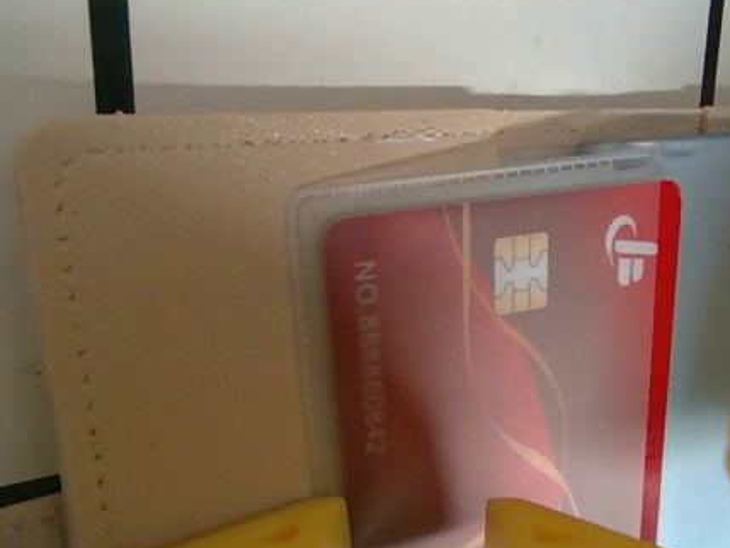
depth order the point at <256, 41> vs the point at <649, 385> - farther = the point at <649, 385>
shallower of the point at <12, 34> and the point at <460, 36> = the point at <12, 34>
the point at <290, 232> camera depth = 3.1 in
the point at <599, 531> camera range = 3.0 in
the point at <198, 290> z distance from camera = 3.0 in
